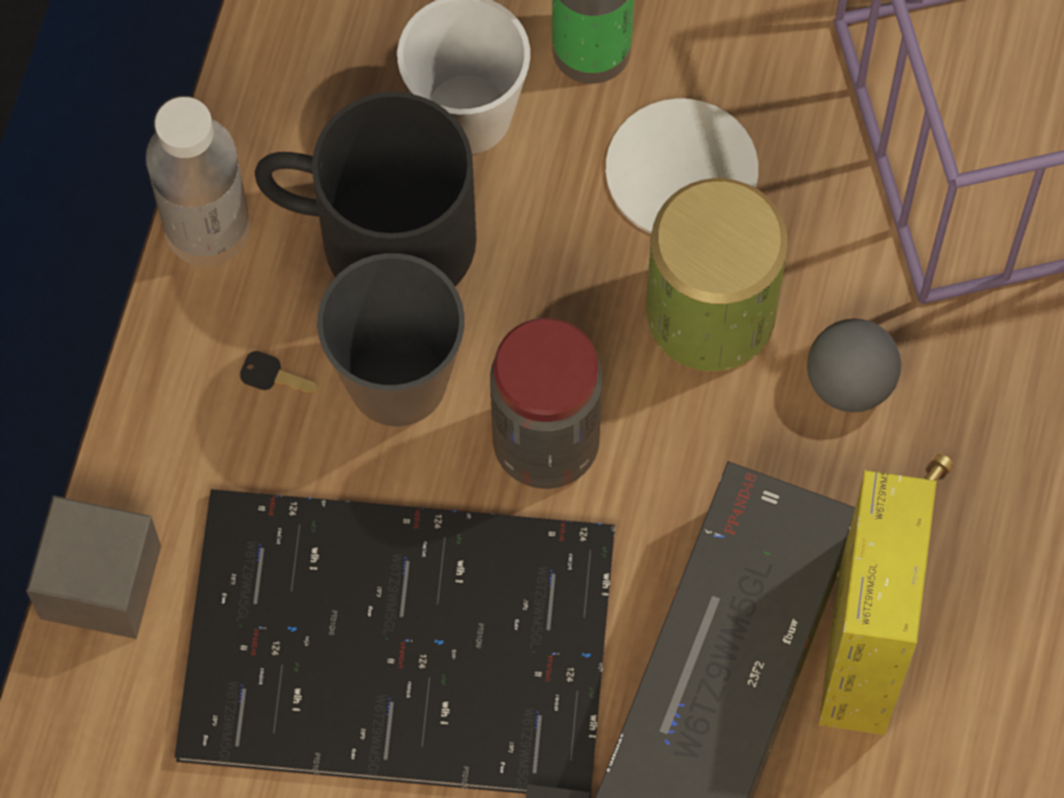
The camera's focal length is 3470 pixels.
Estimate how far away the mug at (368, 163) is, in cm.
192.3
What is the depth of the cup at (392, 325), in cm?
201.0
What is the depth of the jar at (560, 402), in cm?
184.6
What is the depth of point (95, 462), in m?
1.949
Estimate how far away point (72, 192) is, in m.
2.708
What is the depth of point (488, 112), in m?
1.943
